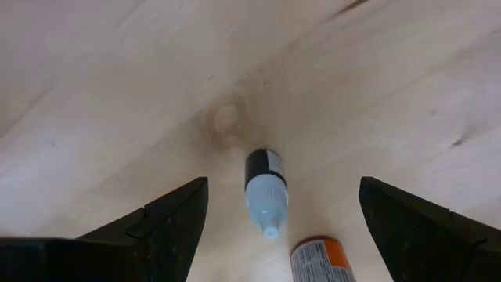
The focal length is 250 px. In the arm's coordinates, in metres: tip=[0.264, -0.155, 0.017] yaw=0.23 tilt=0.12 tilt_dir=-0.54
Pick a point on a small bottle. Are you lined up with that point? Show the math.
Small bottle: pixel (267, 196)
Spot straight below the gripper: (276, 187)
Offset right in the picture ≈ -0.004 m
Offset up in the picture ≈ 0.000 m
Picture right, in the arm's axes = (cos(yaw), sin(yaw)) = (cos(0.23), sin(0.23)) = (0.974, 0.228)
Picture up, in the arm's axes = (-sin(yaw), cos(yaw)) = (-0.228, 0.974)
Move = offset right × picture right + offset up × picture up = -0.004 × (0.974, 0.228) + 0.000 × (-0.228, 0.974) = (-0.004, -0.001) m
Target = tip + move = (0.264, -0.155) + (-0.004, -0.001) = (0.260, -0.156) m
Length of the move = √((-0.004)² + (-0.001)²) = 0.004 m
Lined up (within 0.02 m)? 0.004 < 0.02, so yes
